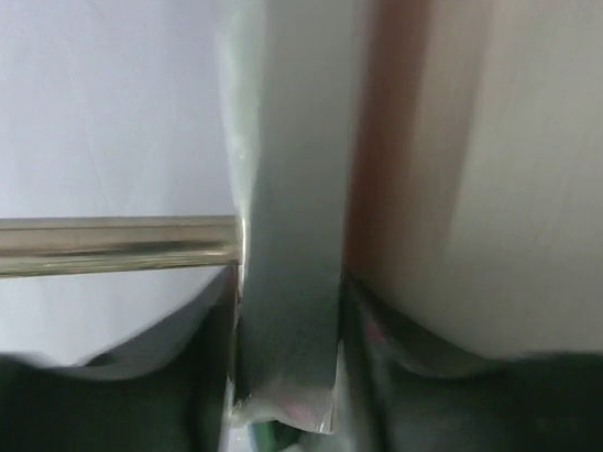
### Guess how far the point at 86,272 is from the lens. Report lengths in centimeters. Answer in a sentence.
The camera is separated from the point at 86,272 by 18.2 centimeters.

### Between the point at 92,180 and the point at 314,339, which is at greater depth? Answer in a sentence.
Checking the point at 92,180 against the point at 314,339, the farther from the camera turns out to be the point at 92,180.

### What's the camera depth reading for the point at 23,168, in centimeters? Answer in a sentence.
Seen from the camera, the point at 23,168 lies at a depth of 47.4 centimeters.

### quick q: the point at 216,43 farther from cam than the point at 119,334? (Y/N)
N

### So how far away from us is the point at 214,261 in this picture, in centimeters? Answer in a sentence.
In this image, the depth of the point at 214,261 is roughly 19.9 centimeters.

